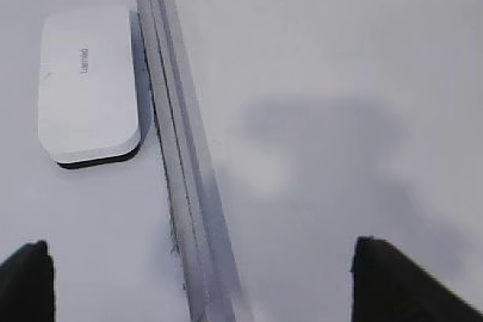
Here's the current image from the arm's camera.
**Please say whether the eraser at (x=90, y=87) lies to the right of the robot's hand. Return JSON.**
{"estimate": false}

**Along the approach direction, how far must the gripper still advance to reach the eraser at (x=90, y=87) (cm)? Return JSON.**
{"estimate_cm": 26.2}

